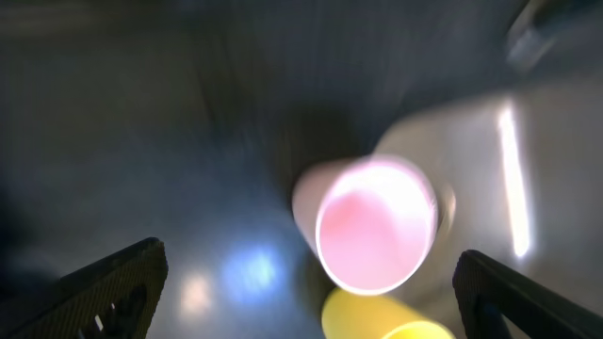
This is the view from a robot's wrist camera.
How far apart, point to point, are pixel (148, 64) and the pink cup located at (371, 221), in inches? 7.0
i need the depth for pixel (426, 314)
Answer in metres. 0.289
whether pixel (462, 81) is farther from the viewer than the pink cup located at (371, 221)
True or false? True
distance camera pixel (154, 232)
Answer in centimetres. 19.9
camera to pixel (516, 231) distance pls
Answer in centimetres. 32.4
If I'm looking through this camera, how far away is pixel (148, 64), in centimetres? 18.4
